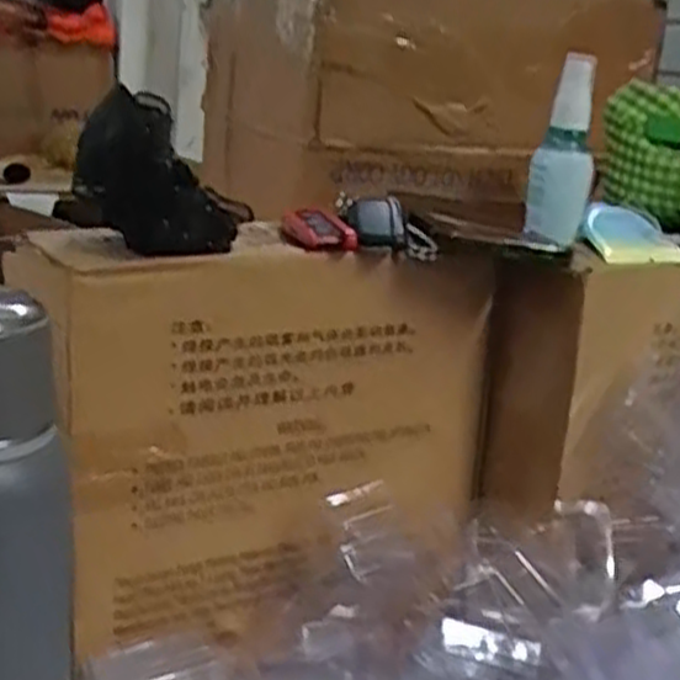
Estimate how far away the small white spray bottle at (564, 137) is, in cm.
61.8
